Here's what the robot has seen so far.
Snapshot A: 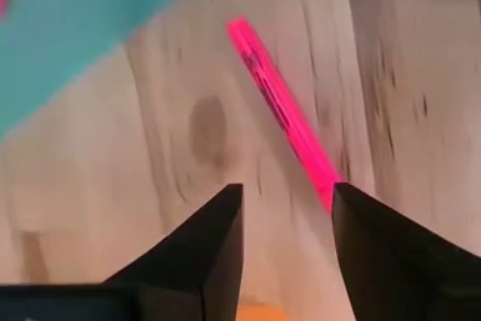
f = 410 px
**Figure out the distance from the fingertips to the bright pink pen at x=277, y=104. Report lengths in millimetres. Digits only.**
60

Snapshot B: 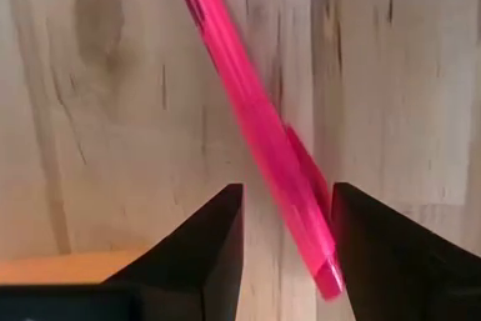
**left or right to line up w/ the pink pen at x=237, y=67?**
left

